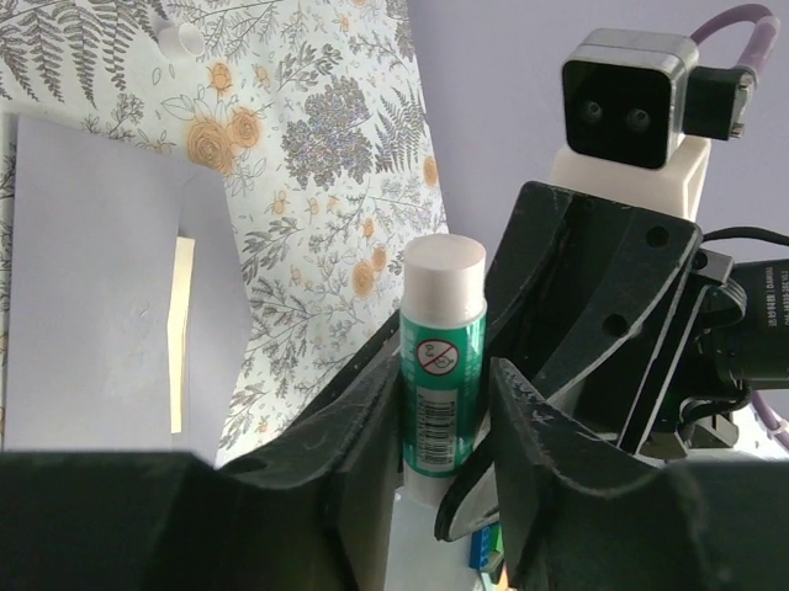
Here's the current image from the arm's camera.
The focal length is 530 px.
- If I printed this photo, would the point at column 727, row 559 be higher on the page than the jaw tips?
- No.
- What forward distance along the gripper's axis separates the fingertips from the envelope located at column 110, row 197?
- 0.165 m.
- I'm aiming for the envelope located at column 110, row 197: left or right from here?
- Left.
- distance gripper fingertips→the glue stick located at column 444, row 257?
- 0.047 m.
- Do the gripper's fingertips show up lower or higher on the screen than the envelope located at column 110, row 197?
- Lower.
